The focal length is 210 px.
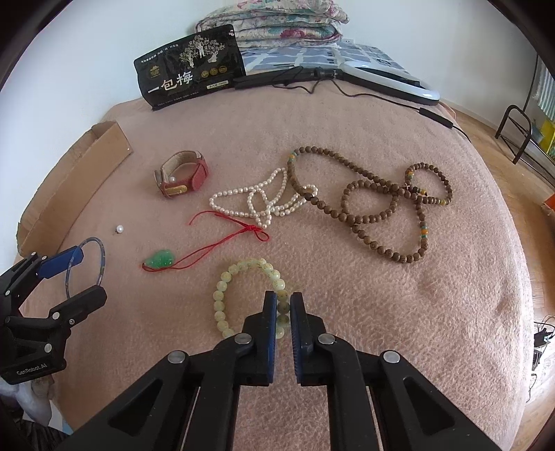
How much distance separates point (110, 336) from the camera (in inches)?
5.09

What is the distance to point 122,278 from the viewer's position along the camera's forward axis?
157 mm

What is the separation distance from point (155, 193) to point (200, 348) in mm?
172

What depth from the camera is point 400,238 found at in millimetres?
153

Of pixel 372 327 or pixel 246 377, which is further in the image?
pixel 372 327

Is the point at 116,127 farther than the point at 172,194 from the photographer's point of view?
Yes

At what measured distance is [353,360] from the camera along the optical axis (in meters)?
0.06

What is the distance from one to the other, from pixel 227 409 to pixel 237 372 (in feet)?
0.06

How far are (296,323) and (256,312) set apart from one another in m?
0.06

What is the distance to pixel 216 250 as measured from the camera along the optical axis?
0.532ft

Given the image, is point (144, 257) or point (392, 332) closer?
point (392, 332)

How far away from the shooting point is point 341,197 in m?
0.18

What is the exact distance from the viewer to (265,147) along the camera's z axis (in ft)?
0.73

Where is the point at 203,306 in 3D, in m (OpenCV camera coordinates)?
(-0.054, 0.047, 0.141)

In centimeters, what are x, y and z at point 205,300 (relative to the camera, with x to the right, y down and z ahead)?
(-5.3, 4.3, 14.3)

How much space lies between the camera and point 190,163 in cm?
22.5

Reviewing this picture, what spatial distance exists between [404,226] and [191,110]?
392 millimetres
